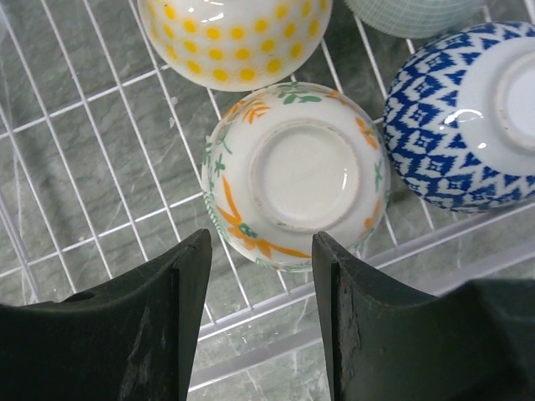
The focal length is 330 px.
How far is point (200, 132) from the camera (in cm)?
25.7
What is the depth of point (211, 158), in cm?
18.2
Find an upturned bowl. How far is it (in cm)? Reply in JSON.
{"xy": [295, 171], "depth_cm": 16.2}
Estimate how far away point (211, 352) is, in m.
0.27
